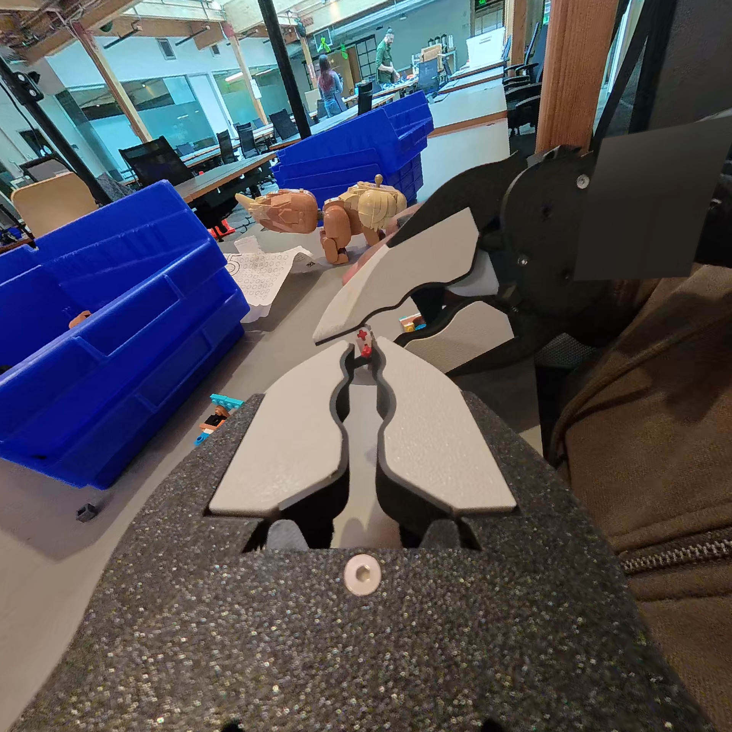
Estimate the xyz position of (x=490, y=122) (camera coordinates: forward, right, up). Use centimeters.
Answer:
(127.9, 51.7, 101.2)

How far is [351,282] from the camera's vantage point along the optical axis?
0.468 feet

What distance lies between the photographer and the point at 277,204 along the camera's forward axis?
1.216 feet

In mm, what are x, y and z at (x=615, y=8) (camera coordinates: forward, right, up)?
(984, 800, 1147)

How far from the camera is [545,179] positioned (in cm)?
13.4

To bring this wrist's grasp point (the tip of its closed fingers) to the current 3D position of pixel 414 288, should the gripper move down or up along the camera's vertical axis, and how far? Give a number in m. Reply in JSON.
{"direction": "up", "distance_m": 0.026}

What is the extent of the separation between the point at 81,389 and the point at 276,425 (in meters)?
0.191

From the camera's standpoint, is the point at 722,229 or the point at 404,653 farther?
the point at 722,229

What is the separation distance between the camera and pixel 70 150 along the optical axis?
0.590m

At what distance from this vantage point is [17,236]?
9.605 ft

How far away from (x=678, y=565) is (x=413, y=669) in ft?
0.393

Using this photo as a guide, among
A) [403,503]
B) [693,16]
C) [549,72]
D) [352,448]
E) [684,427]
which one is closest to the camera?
[403,503]

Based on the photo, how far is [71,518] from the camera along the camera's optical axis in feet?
0.711

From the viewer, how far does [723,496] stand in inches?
3.91

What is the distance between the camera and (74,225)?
1.047 feet

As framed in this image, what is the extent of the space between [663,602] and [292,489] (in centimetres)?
13.1

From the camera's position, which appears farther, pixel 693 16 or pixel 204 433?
pixel 693 16

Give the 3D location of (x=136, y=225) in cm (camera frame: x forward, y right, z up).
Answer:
(29.1, -21.7, 13.3)

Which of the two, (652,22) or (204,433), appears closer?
(204,433)

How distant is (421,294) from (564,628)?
16.6 cm

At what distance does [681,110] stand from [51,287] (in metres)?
0.955

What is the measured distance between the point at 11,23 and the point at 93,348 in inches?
346.96

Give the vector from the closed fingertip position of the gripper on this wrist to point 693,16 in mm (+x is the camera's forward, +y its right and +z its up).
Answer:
(288, 462, 482)

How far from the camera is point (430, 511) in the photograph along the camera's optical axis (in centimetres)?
6.6

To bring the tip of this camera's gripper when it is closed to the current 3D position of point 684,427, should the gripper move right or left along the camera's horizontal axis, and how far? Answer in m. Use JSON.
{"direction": "right", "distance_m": 0.127}

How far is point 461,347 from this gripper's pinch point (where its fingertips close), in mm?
48

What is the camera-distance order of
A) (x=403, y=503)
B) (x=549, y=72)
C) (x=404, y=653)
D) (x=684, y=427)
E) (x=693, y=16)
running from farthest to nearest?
(x=549, y=72) > (x=693, y=16) > (x=684, y=427) > (x=403, y=503) > (x=404, y=653)
